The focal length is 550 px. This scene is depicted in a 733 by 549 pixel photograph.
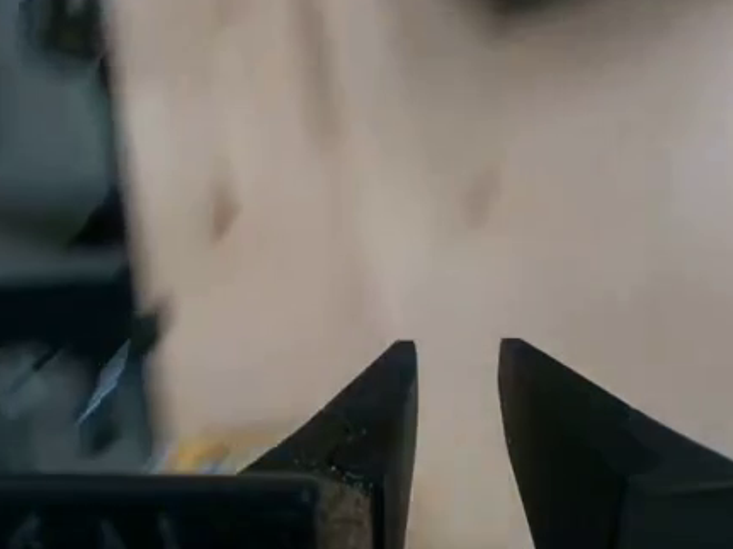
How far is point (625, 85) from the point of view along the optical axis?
0.820 feet

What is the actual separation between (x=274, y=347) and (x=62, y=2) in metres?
0.304

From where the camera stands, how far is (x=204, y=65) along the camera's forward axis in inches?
14.94

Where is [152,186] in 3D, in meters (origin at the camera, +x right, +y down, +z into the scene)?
(-0.153, -0.064, 0.402)

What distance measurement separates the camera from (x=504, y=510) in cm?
27.4

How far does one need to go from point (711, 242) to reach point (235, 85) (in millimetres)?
295

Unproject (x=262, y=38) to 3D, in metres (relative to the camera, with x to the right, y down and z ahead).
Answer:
(-0.066, -0.152, 0.355)

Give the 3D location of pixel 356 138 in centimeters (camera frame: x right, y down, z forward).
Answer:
(-0.6, -7.9, 32.0)

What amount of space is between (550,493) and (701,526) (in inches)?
1.39

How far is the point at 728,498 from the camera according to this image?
40 millimetres

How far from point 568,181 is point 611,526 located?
0.746ft

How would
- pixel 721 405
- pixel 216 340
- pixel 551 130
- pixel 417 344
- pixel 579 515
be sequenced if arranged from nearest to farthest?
pixel 579 515 < pixel 721 405 < pixel 551 130 < pixel 417 344 < pixel 216 340

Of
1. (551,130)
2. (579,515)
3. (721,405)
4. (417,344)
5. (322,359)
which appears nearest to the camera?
(579,515)

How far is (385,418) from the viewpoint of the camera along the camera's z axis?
0.233 ft

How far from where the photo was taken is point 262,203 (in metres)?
0.353

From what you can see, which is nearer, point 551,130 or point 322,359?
point 551,130

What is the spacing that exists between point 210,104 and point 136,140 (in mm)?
74

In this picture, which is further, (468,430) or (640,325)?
(468,430)

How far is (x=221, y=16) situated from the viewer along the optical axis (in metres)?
0.372

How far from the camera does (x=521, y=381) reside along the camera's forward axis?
8.7cm

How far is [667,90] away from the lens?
24.1 cm

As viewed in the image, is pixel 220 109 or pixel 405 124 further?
pixel 220 109

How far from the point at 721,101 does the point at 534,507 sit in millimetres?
226
